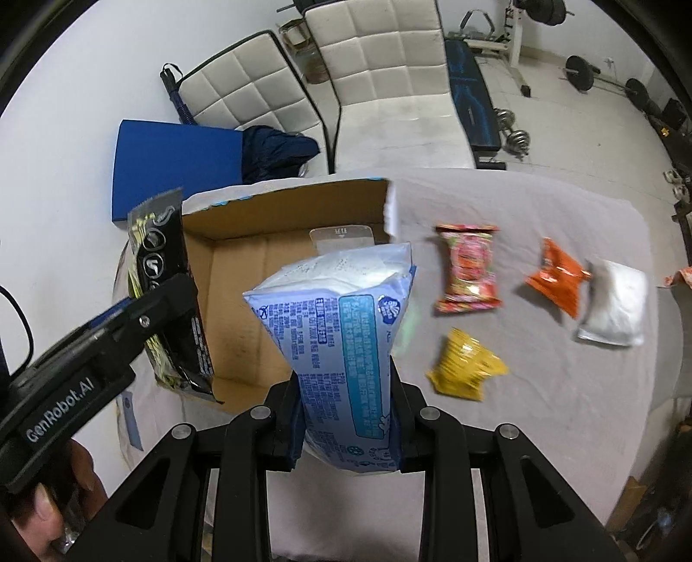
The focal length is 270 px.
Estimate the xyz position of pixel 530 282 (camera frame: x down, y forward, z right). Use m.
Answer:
(-0.010, 0.257, 0.220)

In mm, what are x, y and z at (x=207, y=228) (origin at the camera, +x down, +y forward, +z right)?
(-98, 368, -213)

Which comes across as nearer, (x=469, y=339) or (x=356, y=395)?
(x=356, y=395)

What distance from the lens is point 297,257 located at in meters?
0.36

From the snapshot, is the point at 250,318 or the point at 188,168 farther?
the point at 188,168

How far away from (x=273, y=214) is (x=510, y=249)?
0.31 m

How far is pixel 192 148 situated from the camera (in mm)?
608

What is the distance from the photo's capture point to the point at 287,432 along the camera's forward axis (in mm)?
70

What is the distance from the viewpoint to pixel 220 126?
729 mm

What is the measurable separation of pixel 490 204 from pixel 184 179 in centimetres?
74.4

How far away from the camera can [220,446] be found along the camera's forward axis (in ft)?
0.20

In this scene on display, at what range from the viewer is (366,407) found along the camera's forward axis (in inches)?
3.34

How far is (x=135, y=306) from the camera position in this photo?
4.42 inches

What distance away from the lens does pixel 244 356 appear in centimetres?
36.9

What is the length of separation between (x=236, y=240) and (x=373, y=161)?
1.609 feet

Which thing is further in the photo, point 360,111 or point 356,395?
point 360,111

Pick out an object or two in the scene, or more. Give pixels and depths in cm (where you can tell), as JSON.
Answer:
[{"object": "light blue tissue pack", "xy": [342, 337], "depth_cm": 8.4}, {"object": "white pouch", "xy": [614, 303]}, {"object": "red snack bag", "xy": [469, 268], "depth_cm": 28.1}, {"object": "yellow bag", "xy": [467, 363], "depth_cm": 24.7}, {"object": "orange bag", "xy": [558, 277], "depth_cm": 23.5}]

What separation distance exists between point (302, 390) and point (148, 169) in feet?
2.48
